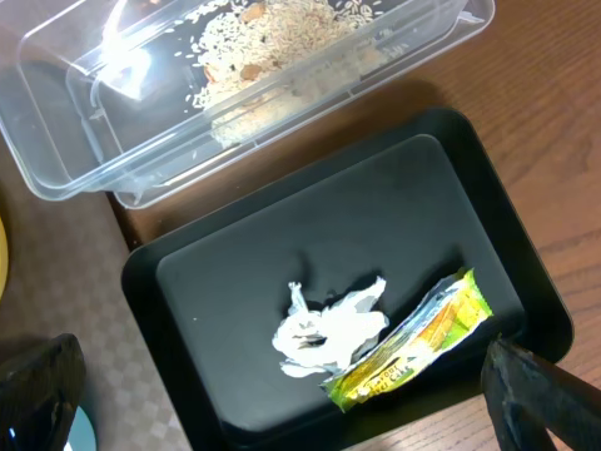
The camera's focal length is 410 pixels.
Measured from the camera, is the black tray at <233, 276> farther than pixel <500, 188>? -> Yes.
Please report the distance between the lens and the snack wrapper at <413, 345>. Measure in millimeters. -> 292mm.
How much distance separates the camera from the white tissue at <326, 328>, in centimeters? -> 30.2cm.
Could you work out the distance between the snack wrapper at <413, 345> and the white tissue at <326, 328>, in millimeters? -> 63mm.
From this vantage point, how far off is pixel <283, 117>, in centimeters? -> 31.1cm.
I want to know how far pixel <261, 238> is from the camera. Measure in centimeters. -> 32.1cm.
